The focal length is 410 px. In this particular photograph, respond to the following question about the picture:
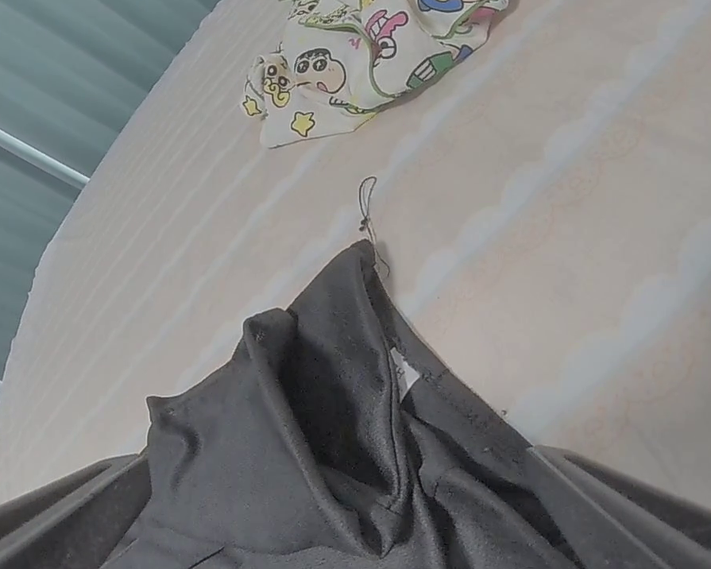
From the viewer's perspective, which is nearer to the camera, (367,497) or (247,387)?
(367,497)

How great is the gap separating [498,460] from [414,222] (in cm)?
12.1

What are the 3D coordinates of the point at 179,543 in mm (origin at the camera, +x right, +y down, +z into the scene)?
(-99, 152, 205)

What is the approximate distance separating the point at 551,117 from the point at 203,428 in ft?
0.829

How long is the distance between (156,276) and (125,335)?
0.246ft

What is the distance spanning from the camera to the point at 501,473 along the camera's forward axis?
13.7cm

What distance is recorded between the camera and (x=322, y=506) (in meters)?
0.139

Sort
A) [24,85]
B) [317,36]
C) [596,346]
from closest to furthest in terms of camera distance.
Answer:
[596,346] → [317,36] → [24,85]

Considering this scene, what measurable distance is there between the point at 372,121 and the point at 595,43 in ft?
0.483

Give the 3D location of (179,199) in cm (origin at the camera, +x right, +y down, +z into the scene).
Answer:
(-21.2, -10.0, 46.2)

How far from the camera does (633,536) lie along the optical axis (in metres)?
0.059

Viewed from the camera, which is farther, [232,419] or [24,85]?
[24,85]

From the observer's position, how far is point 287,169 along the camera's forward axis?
0.315 metres

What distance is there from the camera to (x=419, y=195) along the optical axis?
0.217 metres

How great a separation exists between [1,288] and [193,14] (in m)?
1.606

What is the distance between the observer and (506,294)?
16.6 cm

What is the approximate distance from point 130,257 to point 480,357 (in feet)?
1.611

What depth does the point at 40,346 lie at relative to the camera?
73.3cm

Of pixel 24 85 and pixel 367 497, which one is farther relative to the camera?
pixel 24 85

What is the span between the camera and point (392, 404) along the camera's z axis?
0.170 m

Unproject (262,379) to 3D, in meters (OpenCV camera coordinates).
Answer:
(-0.041, 0.043, 0.181)

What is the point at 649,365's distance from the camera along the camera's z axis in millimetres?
121

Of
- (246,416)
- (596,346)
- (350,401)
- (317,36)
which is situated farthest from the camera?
(317,36)
